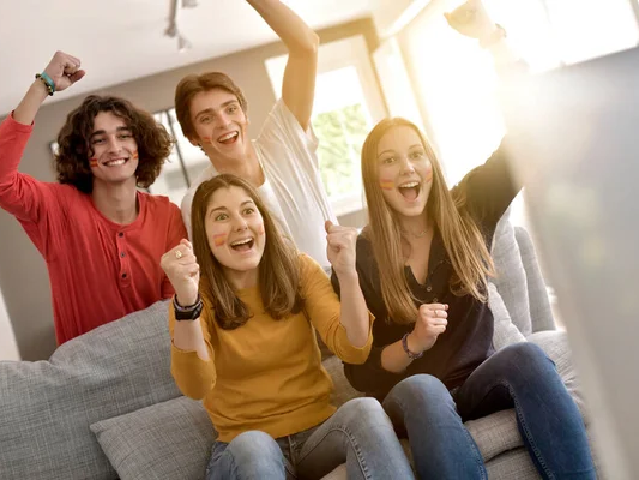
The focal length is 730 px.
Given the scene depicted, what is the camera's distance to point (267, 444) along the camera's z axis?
103cm

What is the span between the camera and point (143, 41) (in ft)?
10.8

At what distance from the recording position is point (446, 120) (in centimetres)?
377

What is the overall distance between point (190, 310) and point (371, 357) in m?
0.33

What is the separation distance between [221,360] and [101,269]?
411 mm

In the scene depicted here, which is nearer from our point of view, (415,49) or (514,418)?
(514,418)

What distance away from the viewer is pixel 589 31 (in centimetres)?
25

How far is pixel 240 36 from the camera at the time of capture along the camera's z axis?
12.4 ft

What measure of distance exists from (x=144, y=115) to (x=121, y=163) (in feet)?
0.47

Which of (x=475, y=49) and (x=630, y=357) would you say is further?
(x=475, y=49)

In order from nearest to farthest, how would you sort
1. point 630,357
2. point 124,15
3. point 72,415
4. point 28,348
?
point 630,357 → point 72,415 → point 124,15 → point 28,348

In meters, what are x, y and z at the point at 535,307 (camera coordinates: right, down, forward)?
(0.48, 0.15, 1.63)

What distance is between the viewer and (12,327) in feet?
12.4

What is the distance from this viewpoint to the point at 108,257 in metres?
1.46

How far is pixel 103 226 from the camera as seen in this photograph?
1.47m

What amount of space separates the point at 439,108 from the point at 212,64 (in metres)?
1.27

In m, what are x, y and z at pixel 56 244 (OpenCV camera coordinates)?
(-0.53, 0.01, 1.46)

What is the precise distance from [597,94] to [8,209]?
1.35 meters

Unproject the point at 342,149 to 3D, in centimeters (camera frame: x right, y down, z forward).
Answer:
(13, -52, 418)

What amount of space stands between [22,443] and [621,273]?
1.29m

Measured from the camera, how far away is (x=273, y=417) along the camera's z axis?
116 cm

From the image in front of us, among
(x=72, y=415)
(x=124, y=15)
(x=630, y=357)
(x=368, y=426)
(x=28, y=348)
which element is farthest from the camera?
(x=28, y=348)

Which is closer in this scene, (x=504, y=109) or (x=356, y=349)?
(x=504, y=109)
